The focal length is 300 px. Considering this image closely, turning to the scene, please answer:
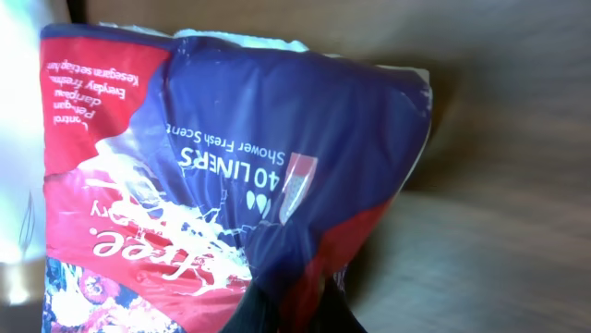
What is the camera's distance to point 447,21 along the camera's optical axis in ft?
0.302

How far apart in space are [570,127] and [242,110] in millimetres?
95

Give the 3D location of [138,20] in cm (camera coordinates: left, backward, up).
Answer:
(7.3, -14.1, 6.9)

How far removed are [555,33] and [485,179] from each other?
0.046 metres

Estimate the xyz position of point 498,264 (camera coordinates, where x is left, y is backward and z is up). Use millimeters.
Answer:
(-73, -105, -35)

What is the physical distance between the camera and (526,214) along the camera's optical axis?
0.097m

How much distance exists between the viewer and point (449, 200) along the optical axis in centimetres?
10.6

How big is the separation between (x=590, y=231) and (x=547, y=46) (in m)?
0.058

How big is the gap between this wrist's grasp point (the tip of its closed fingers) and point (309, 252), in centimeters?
2.7

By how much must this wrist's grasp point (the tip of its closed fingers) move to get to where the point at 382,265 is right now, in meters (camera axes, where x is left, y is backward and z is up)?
(-0.037, -0.029, -0.007)

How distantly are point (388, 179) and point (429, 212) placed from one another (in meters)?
0.044

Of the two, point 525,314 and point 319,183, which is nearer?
point 319,183

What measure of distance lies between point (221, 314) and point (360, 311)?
0.236ft

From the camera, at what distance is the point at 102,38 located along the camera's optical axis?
0.283 ft

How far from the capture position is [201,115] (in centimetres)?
8.0

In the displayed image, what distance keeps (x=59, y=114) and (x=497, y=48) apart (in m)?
0.131

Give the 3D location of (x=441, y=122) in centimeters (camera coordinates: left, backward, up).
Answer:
(-5.0, -10.0, 1.4)

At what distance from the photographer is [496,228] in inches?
4.02

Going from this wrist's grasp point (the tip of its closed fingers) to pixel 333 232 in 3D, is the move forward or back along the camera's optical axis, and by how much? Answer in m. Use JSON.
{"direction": "back", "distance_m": 0.019}

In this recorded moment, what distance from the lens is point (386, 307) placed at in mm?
128

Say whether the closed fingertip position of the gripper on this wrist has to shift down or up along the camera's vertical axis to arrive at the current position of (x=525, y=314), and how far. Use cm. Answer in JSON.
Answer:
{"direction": "down", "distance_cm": 1.8}

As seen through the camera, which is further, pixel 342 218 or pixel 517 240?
pixel 517 240

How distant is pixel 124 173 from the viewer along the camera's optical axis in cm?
8.7

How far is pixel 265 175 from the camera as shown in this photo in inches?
3.04
